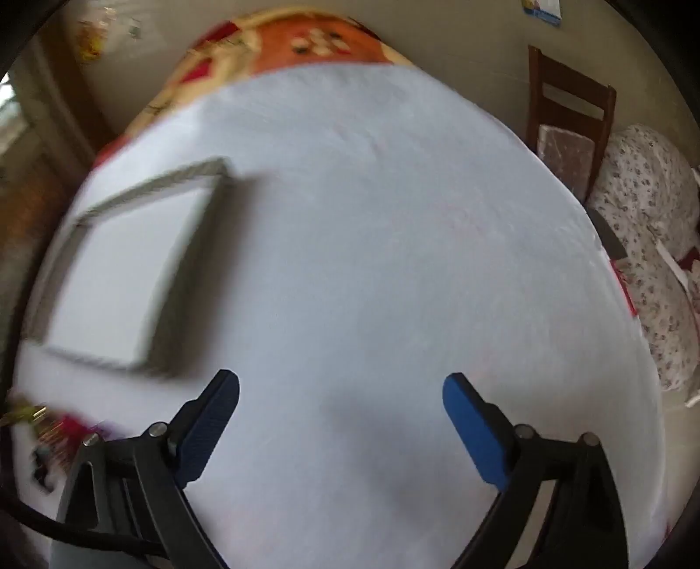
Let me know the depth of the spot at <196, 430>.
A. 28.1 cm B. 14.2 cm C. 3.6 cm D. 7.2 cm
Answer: D
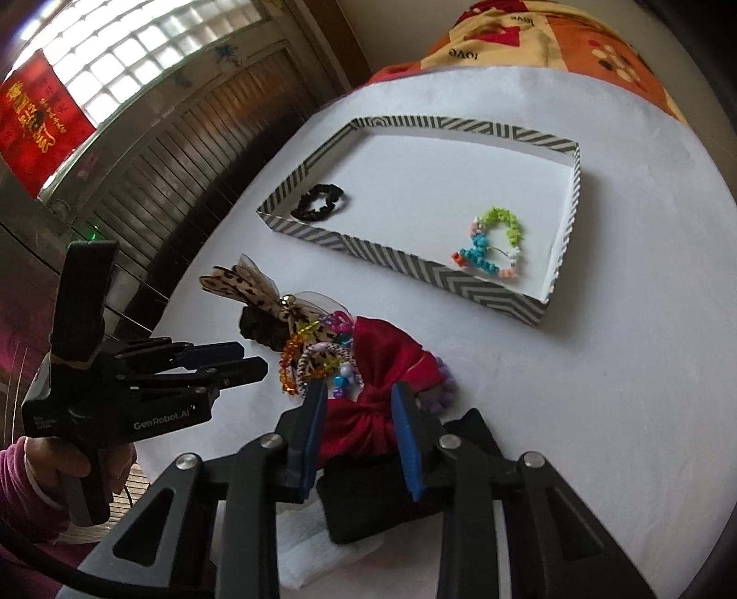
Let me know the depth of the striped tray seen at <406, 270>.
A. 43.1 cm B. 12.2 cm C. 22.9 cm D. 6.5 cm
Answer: C
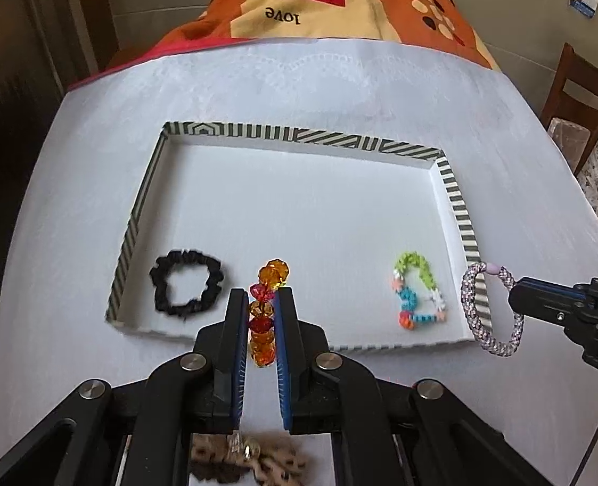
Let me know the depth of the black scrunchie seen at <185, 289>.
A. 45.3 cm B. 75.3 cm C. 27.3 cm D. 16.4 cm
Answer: C
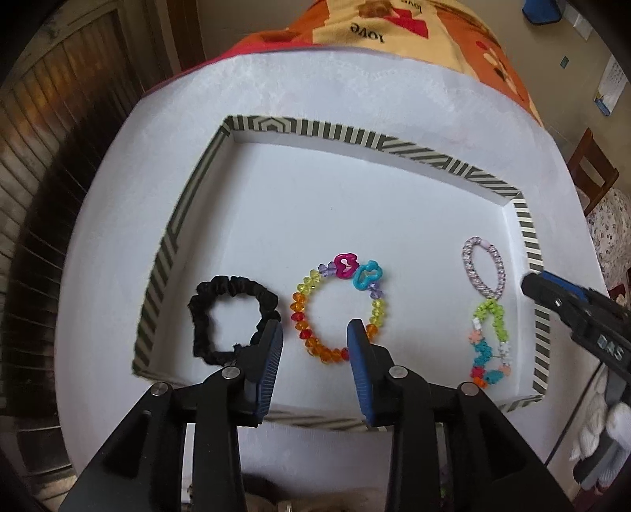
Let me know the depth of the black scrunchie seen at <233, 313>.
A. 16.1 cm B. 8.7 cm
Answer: A
